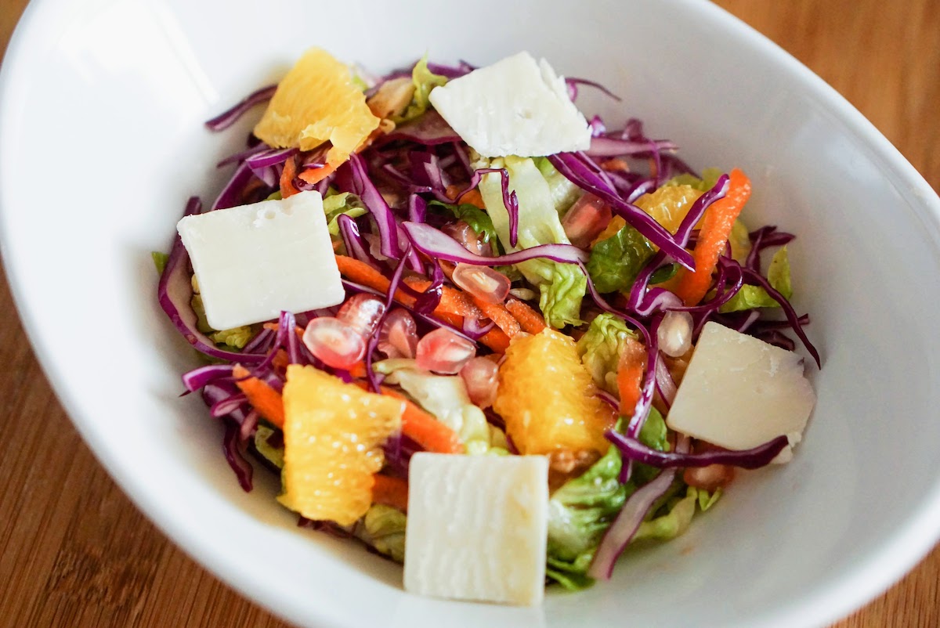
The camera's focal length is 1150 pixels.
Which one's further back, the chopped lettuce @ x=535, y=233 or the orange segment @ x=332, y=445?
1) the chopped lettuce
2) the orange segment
1)
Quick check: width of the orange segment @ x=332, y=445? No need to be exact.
2 cm
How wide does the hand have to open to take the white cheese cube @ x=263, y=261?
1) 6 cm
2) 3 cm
2)
